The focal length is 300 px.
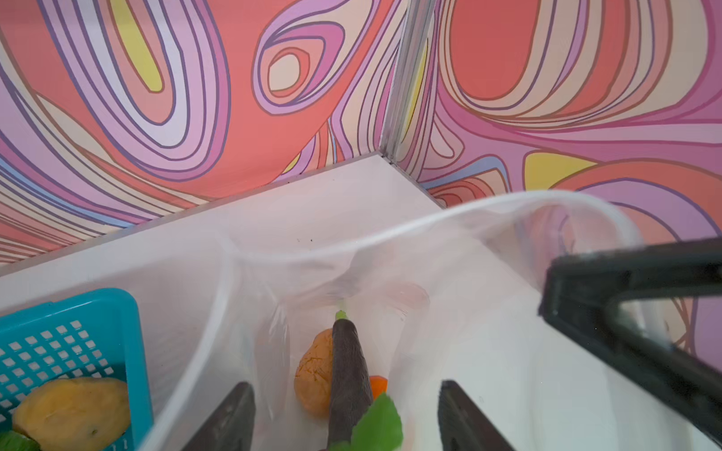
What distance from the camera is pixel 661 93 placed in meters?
0.365

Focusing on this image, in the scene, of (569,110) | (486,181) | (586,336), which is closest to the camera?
(586,336)

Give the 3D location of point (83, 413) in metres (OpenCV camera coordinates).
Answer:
(-0.239, 0.151, 0.243)

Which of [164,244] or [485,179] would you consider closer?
[164,244]

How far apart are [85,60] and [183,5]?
0.132 metres

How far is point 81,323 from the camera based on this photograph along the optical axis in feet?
0.869

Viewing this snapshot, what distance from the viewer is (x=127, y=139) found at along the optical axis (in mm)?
411

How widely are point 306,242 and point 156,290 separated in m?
0.221

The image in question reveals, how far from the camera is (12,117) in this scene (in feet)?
1.079

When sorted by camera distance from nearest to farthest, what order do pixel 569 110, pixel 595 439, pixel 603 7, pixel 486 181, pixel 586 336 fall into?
1. pixel 586 336
2. pixel 595 439
3. pixel 603 7
4. pixel 569 110
5. pixel 486 181

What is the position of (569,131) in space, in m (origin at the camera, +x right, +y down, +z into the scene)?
(0.298, -0.127, 0.449)

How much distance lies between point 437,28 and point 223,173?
1.530ft

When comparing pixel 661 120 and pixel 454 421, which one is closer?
pixel 454 421

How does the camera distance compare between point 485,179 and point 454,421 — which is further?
point 485,179

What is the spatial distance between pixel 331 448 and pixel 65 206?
52.0cm

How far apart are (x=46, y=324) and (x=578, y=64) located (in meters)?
0.655

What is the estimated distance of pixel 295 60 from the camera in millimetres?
500

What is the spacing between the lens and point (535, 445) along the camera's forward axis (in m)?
0.341

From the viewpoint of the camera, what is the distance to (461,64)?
1.806ft

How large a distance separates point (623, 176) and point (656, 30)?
157 millimetres

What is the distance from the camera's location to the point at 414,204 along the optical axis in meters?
0.597

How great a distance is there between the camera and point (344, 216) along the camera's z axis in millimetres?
547

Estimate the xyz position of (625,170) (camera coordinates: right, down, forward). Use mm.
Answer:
(346, -67, 413)
